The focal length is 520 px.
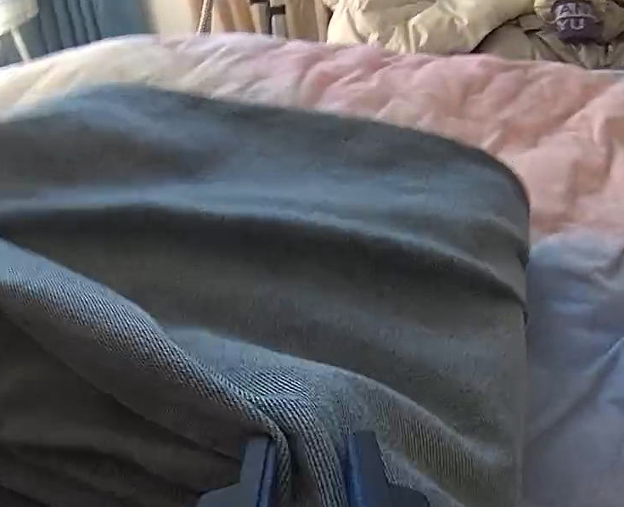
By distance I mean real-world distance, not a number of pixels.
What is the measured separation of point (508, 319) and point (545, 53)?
0.809 m

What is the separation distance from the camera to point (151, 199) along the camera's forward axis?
209 mm

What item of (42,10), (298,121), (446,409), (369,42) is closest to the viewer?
(446,409)

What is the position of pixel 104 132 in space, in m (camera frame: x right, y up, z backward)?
(-0.107, 0.065, -0.249)

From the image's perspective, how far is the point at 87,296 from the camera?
0.133m

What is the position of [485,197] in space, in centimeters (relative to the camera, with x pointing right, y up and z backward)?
(8.1, 2.7, -23.3)

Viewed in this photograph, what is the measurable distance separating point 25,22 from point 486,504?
6.096ft

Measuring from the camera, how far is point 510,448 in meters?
0.152

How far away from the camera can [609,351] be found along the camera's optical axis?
0.226 metres

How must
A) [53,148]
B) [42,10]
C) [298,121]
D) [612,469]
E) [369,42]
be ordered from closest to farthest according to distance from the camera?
1. [612,469]
2. [53,148]
3. [298,121]
4. [369,42]
5. [42,10]

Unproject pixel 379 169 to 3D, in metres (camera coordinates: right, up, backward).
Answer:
(0.032, 0.041, -0.246)

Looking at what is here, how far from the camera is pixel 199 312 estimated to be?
179 millimetres

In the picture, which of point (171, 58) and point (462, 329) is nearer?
point (462, 329)

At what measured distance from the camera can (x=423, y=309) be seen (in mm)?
185

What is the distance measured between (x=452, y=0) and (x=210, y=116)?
78.2 centimetres

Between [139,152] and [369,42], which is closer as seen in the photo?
[139,152]

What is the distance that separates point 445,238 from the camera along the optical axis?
8.15 inches

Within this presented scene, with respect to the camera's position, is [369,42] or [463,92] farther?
[369,42]

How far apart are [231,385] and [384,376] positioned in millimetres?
60

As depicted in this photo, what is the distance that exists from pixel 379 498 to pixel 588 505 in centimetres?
14.0

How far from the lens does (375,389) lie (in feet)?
0.456

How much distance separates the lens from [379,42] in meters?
0.887

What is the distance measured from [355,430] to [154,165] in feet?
0.589
